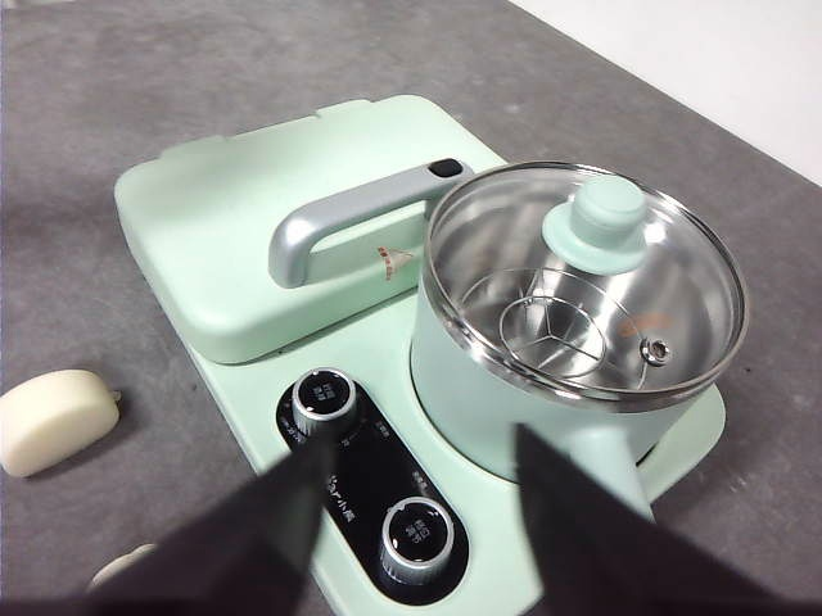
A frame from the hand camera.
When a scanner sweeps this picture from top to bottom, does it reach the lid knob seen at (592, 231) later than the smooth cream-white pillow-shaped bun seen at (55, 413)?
no
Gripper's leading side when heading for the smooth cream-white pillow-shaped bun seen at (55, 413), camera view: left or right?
left
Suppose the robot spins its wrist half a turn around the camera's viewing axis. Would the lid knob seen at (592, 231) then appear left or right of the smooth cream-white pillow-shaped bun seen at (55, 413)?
left
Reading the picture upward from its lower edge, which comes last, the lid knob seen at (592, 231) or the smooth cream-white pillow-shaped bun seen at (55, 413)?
the lid knob
